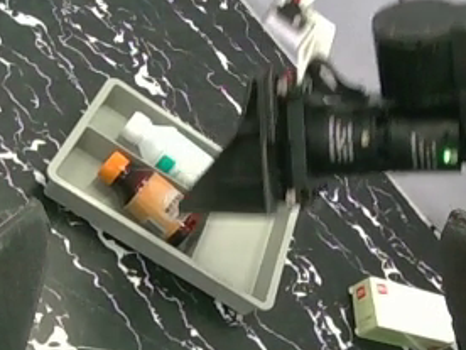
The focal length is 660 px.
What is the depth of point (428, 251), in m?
0.830
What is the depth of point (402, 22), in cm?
40.8
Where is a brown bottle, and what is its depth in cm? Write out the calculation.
Location: (149, 195)
Edges: (103, 164), (192, 231)
Size in pixels = √((192 - 103)² + (231 - 164)²) = 111 px
True size ≈ 10.0 cm
Distance from the camera = focal length × true size / size in pixels = 660 × 10.0 / 111 = 59.5 cm
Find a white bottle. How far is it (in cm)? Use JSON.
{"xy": [164, 147], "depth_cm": 63.1}
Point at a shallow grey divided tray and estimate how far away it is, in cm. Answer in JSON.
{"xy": [235, 257], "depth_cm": 65.5}
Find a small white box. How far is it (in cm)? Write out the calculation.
Location: (392, 313)
Edges: (395, 345), (408, 286)
Size in pixels = √((408 - 395)² + (345 - 286)²) = 60 px
True size ≈ 6.4 cm
Distance from the camera = focal length × true size / size in pixels = 660 × 6.4 / 60 = 70.4 cm
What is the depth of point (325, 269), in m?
0.714
